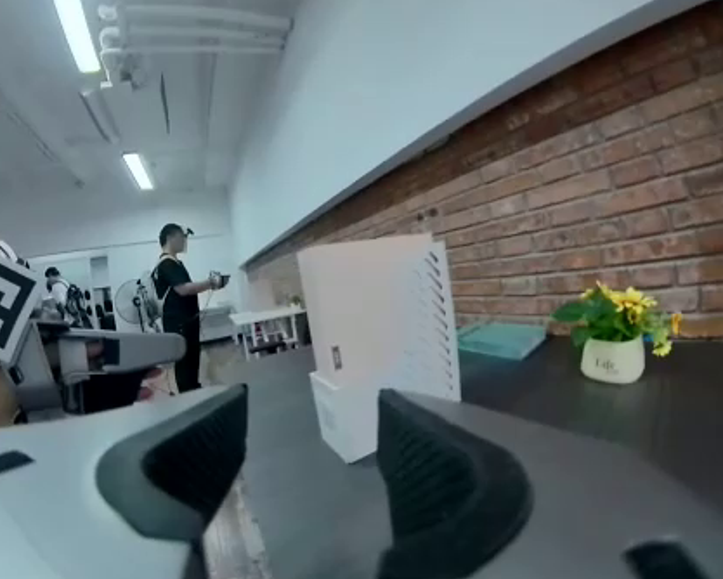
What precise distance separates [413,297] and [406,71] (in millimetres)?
815

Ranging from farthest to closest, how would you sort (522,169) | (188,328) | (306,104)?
(188,328) > (306,104) > (522,169)

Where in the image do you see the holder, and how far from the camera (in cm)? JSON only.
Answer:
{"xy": [387, 326], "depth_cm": 40.9}

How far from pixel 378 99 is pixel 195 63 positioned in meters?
2.306

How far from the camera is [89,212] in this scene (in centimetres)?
317.5

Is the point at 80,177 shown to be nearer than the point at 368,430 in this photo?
No

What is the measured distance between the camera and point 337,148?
1180 millimetres

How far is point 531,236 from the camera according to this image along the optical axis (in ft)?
2.316

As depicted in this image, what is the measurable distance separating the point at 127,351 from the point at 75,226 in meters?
6.060

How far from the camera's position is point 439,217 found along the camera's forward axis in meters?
0.964

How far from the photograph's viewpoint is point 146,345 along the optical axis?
6.24 inches

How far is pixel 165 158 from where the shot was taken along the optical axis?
119.61 inches

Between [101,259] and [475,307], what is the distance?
5.928 metres

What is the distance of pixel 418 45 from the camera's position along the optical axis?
65.7cm

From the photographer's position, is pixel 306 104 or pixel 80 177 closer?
pixel 306 104

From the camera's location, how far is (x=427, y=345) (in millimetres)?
456

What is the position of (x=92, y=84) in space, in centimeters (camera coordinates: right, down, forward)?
(-206.9, -160.6, 99.0)

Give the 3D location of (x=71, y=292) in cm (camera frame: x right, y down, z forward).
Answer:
(-320.5, 14.7, 186.2)
